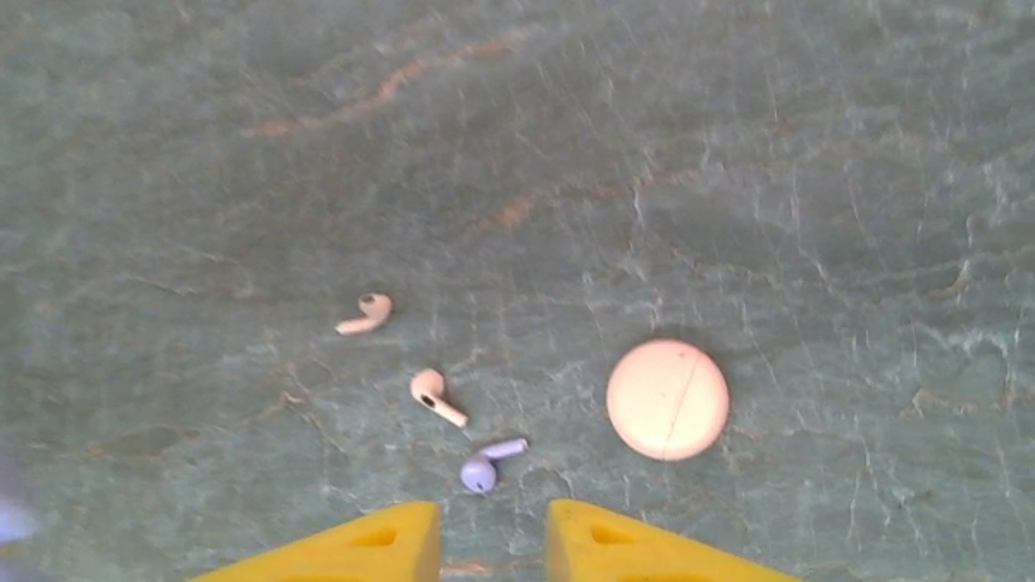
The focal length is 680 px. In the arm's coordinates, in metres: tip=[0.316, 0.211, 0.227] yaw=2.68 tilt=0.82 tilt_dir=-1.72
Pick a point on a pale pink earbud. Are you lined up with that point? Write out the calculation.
Pale pink earbud: at (374, 307)
Spot straight below the gripper: (649, 509)
Error right in the image ≈ -0.126 m
Error up in the image ≈ 0.096 m
Image right, in the arm's axes = (cos(yaw), sin(yaw)) = (cos(2.68), sin(2.68)) = (-0.895, 0.445)
Image up, in the arm's axes = (-sin(yaw), cos(yaw)) = (-0.445, -0.895)
Move = error right * image right + error up * image up = -0.126 * (-0.895, 0.445) + 0.096 * (-0.445, -0.895) = (0.070, -0.142) m
New position = tip + move = (0.316, 0.211) + (0.070, -0.142) = (0.386, 0.069) m
Length of the move = sqrt(0.070^2 + (-0.142)^2) = 0.158 m
Lined up (within 0.02 m)? 0.158 >= 0.02, so no
